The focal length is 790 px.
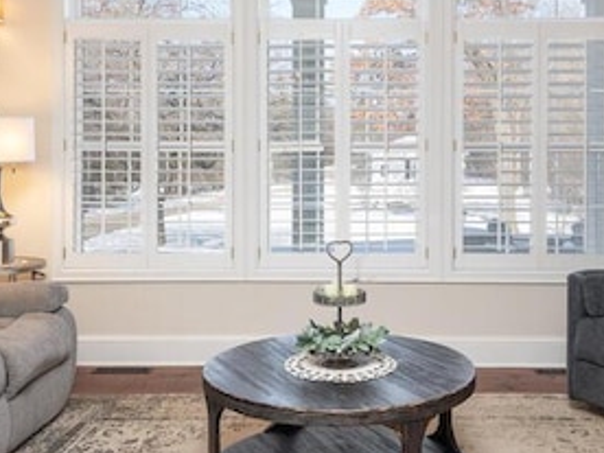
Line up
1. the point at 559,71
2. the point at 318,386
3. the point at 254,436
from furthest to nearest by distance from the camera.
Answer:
the point at 559,71 → the point at 254,436 → the point at 318,386

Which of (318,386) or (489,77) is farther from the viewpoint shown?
(489,77)

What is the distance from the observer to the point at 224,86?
471 cm

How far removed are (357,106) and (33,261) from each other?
2037 millimetres

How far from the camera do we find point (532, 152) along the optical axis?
462cm

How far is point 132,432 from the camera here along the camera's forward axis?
371cm

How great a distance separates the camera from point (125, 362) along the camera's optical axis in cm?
485

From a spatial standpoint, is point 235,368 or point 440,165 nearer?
point 235,368

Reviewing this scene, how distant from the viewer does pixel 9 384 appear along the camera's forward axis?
3296 mm

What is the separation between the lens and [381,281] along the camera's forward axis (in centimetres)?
473

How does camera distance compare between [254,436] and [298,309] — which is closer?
[254,436]

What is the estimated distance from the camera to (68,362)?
393cm

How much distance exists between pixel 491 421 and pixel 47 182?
288 cm

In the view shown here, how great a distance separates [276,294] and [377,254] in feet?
2.14

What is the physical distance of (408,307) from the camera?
4.75m

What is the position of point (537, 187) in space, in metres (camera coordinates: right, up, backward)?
(1.41, 0.24, -4.64)

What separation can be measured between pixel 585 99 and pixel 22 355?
335 centimetres

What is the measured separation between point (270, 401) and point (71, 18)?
3.08 meters

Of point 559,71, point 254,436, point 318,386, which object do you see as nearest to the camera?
point 318,386

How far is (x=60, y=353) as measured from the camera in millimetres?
3741

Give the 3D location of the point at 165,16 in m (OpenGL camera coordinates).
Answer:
(-0.82, 1.27, -4.77)

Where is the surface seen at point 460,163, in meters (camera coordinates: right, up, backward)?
(0.95, 0.38, -4.65)

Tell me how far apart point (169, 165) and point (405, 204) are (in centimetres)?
143
